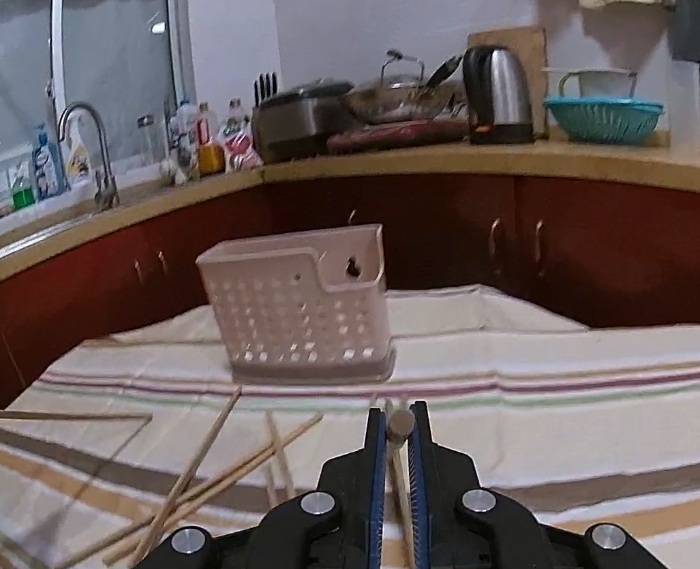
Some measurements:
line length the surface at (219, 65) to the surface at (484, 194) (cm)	138.4
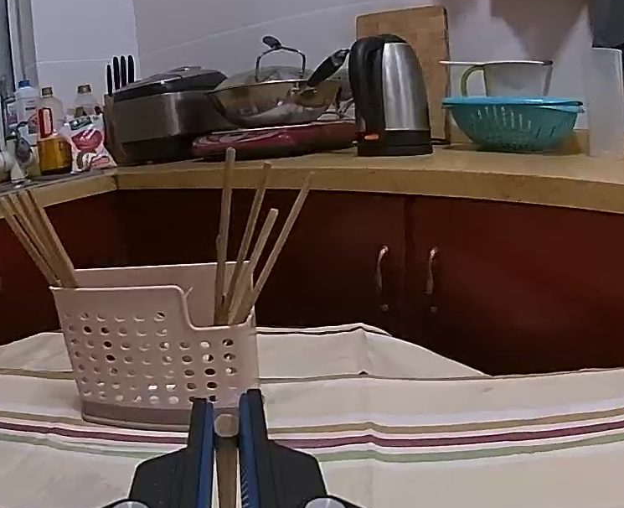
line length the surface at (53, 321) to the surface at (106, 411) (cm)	66.9
